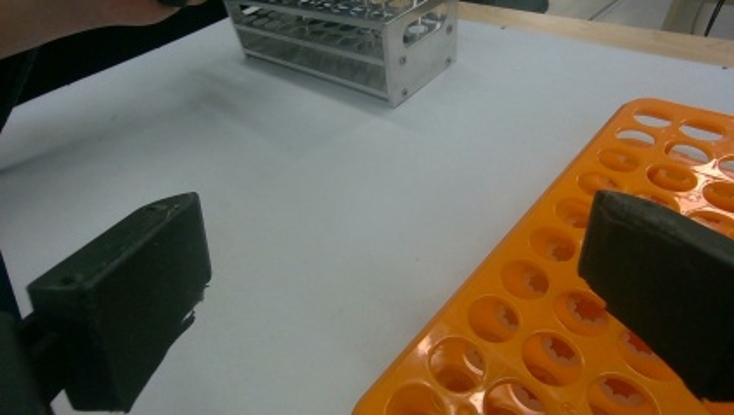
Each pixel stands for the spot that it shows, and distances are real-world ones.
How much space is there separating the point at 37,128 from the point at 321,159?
350mm

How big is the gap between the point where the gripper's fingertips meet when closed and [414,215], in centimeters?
13.5

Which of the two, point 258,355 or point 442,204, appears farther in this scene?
point 442,204

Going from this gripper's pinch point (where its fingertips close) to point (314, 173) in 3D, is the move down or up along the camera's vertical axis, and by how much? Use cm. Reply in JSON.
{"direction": "up", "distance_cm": 3.2}

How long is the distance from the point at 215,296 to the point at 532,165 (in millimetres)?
225

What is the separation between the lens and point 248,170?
0.306 meters

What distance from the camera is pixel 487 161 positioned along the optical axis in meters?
0.271

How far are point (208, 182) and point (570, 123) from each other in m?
0.287

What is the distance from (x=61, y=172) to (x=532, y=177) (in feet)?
1.326

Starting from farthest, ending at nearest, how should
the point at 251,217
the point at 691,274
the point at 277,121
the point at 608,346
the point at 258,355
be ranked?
the point at 277,121 > the point at 251,217 > the point at 258,355 > the point at 608,346 > the point at 691,274

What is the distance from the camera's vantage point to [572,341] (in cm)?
12.9

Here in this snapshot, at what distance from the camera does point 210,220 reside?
0.888 feet

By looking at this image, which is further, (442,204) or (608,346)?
(442,204)

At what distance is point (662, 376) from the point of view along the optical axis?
0.387 ft

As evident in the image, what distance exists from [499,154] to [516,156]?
0.012 m

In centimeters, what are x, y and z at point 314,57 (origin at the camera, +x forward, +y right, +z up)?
(38.6, -5.4, 15.4)

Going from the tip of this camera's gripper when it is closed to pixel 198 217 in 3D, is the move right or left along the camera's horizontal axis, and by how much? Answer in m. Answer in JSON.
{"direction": "left", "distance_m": 0.045}

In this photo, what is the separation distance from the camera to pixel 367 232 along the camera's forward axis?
0.792ft

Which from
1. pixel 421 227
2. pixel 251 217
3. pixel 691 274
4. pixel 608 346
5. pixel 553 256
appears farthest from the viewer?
pixel 251 217

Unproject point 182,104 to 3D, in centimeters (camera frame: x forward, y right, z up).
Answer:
(40.2, -19.7, 11.0)

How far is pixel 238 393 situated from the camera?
0.183 meters

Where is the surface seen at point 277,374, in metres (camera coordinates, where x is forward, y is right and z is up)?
(0.186, -0.044, -0.083)

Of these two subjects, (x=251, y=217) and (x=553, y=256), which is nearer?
(x=553, y=256)

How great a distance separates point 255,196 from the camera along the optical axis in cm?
28.2

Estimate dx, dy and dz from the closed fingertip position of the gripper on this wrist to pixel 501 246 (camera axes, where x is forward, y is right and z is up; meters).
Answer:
(0.050, 0.049, -0.010)

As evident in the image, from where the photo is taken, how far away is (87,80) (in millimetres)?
486

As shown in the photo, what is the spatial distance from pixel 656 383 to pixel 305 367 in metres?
0.142
